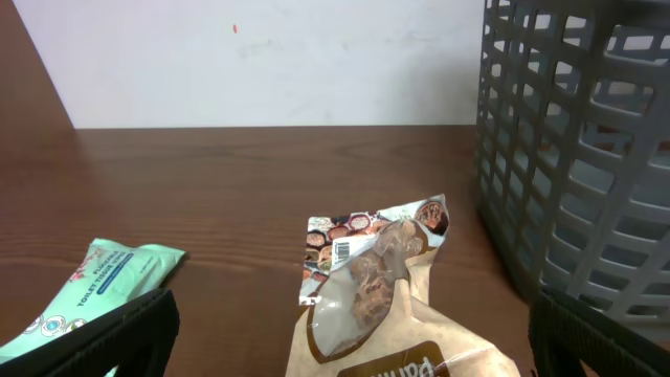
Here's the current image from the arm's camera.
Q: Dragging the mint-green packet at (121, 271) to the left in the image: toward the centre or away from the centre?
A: away from the centre
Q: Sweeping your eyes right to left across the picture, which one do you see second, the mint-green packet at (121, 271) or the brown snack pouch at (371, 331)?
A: the mint-green packet
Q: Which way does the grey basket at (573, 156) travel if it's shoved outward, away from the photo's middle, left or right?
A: right
